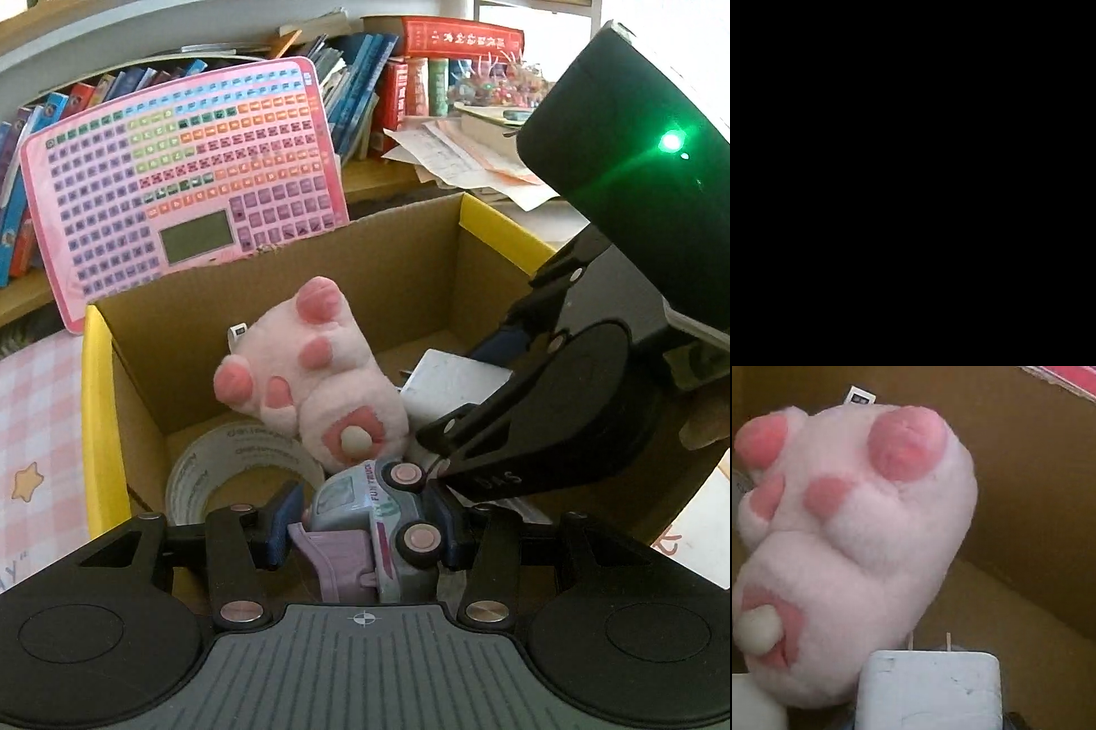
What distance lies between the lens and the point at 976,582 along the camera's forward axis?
0.24 meters

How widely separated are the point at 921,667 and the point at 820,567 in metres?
0.04

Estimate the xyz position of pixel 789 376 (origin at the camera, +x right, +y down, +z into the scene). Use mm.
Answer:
(-55, -77, 218)

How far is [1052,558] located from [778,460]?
113 mm

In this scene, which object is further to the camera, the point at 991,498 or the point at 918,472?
the point at 991,498

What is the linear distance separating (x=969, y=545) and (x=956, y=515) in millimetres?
71

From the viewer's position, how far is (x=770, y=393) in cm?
23.3

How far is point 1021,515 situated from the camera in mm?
199

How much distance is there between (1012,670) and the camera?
220 millimetres

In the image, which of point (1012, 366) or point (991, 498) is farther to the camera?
point (991, 498)

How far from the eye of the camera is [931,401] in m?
0.18

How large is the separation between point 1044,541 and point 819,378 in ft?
0.37

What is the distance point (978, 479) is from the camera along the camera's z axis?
0.654ft

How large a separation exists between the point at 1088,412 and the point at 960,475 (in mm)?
46

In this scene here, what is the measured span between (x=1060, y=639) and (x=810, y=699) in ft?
0.40

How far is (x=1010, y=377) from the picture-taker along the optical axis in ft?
0.53

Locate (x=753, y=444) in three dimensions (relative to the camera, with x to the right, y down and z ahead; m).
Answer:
(-0.057, -0.037, 0.177)

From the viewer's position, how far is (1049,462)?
17.4 cm

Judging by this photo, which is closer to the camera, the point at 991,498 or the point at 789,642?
the point at 789,642

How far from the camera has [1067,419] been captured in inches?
6.25

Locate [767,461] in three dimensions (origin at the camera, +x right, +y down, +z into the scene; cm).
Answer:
(-5.1, -3.1, 17.5)
